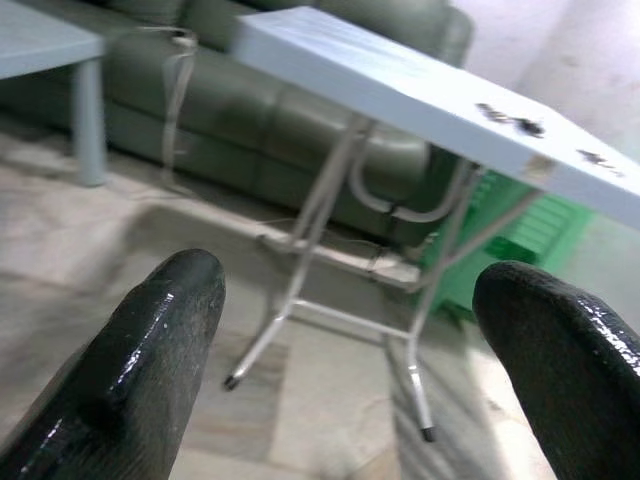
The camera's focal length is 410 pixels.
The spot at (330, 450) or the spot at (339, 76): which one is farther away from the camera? spot at (330, 450)
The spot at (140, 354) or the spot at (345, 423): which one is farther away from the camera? spot at (345, 423)
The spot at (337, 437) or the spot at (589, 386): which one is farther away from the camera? spot at (337, 437)
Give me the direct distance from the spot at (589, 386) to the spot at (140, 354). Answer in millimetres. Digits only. 70
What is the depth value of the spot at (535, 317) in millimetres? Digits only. 78
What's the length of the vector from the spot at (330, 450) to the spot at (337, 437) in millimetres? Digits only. 33
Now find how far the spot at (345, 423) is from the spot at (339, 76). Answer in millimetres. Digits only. 755
